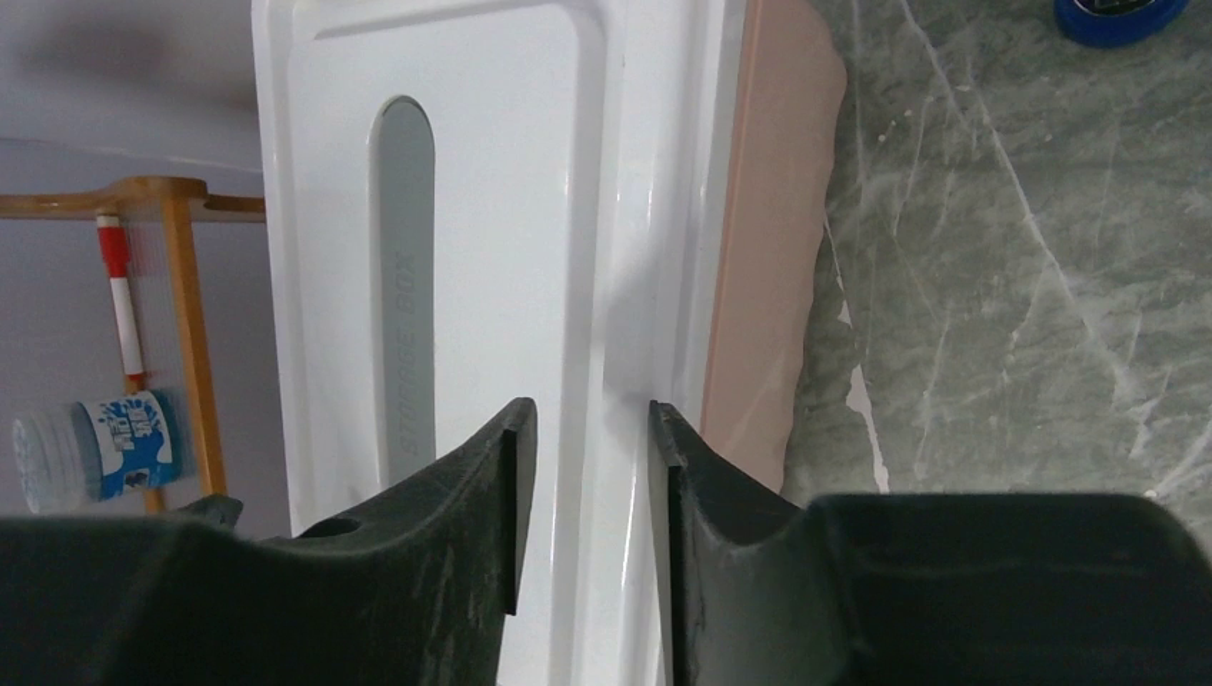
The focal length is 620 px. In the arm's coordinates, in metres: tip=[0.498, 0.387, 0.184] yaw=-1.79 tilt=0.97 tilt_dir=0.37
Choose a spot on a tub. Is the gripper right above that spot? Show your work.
Tub: at (773, 286)
Where the gripper would land: (621, 410)
Error right in the picture ≈ 0.000 m
Error up in the picture ≈ 0.030 m
Picture right, in the arm's axes = (cos(yaw), sin(yaw)) = (cos(-1.79), sin(-1.79)) = (-0.217, -0.976)
Picture up, in the arm's axes = (-sin(yaw), cos(yaw)) = (0.976, -0.217)
Move = error right · picture right + error up · picture up = 0.000 · (-0.217, -0.976) + 0.030 · (0.976, -0.217) = (0.029, -0.007) m
New position = tip + move = (0.498, 0.387) + (0.029, -0.007) = (0.527, 0.380) m
Length of the move = √(0.029² + (-0.007)²) = 0.030 m
Lined up (within 0.02 m)? 0.030 ≥ 0.02, so no
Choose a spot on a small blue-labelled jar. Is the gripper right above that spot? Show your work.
Small blue-labelled jar: at (107, 449)
Where the gripper would land: (621, 410)
Error right in the picture ≈ -0.370 m
Error up in the picture ≈ -0.071 m
Picture right, in the arm's axes = (cos(yaw), sin(yaw)) = (cos(-1.79), sin(-1.79)) = (-0.217, -0.976)
Picture up, in the arm's axes = (-sin(yaw), cos(yaw)) = (0.976, -0.217)
Move = error right · picture right + error up · picture up = -0.370 · (-0.217, -0.976) + (-0.071) · (0.976, -0.217) = (0.011, 0.377) m
New position = tip + move = (0.498, 0.387) + (0.011, 0.377) = (0.509, 0.764) m
Length of the move = √(0.011² + 0.377²) = 0.377 m
Lined up (within 0.02 m)? 0.377 ≥ 0.02, so no
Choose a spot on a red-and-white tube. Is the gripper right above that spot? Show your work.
Red-and-white tube: at (122, 300)
Where the gripper would land: (621, 410)
Error right in the picture ≈ -0.429 m
Error up in the picture ≈ 0.016 m
Picture right, in the arm's axes = (cos(yaw), sin(yaw)) = (cos(-1.79), sin(-1.79)) = (-0.217, -0.976)
Picture up, in the arm's axes = (-sin(yaw), cos(yaw)) = (0.976, -0.217)
Move = error right · picture right + error up · picture up = -0.429 · (-0.217, -0.976) + 0.016 · (0.976, -0.217) = (0.109, 0.415) m
New position = tip + move = (0.498, 0.387) + (0.109, 0.415) = (0.607, 0.802) m
Length of the move = √(0.109² + 0.415²) = 0.429 m
Lined up (within 0.02 m)? 0.429 ≥ 0.02, so no
